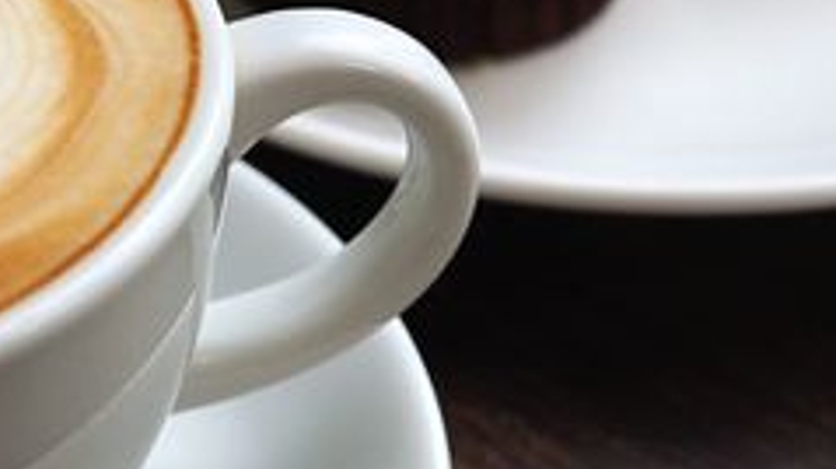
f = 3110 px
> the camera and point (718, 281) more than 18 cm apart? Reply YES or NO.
YES
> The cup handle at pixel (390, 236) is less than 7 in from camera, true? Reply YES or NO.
NO
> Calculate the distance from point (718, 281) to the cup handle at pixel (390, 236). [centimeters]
7.5
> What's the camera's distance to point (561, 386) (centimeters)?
34.4
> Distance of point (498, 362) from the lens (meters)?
0.348
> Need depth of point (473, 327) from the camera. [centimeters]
35.2
